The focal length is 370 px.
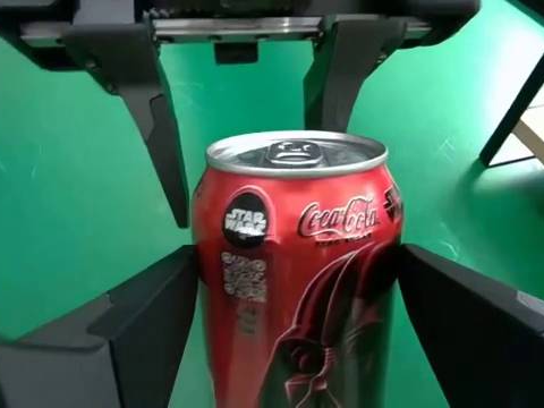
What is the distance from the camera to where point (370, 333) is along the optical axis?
0.094 m

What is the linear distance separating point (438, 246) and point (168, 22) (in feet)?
0.590

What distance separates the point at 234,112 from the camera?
27.4cm

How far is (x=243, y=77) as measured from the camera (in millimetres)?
300

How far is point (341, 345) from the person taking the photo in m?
0.090

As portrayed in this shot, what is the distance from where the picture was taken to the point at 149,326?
2.79 inches

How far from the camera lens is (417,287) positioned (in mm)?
95

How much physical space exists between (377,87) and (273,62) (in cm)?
9.0

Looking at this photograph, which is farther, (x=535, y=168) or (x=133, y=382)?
(x=535, y=168)

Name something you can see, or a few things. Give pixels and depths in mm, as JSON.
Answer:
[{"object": "red Coca-Cola can", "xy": [297, 261], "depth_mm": 83}]

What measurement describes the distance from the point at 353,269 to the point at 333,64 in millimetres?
79

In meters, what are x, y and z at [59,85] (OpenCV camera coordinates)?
(-0.167, -0.093, 0.287)

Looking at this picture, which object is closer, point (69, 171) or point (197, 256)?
point (197, 256)

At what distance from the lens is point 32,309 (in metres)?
0.183

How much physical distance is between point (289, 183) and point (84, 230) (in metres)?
0.171

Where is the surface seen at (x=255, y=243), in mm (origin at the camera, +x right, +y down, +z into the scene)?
(-4, 9, 83)

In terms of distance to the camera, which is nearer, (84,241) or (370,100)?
(84,241)

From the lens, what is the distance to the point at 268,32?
0.460 feet
